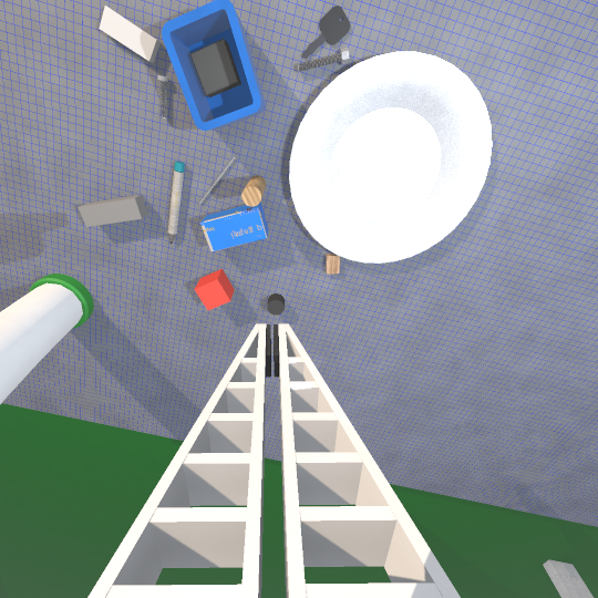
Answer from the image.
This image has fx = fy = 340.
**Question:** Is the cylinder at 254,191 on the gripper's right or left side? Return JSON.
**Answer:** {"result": "left"}

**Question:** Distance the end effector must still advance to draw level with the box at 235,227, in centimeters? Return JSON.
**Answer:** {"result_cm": 31.1}

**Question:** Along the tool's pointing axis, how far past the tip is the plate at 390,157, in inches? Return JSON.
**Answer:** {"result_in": 13.3}

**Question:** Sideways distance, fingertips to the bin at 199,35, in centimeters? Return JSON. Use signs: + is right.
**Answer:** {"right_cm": -7.4}

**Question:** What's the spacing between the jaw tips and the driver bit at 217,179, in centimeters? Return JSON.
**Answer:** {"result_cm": 35.5}

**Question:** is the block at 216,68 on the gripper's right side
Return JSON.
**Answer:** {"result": false}

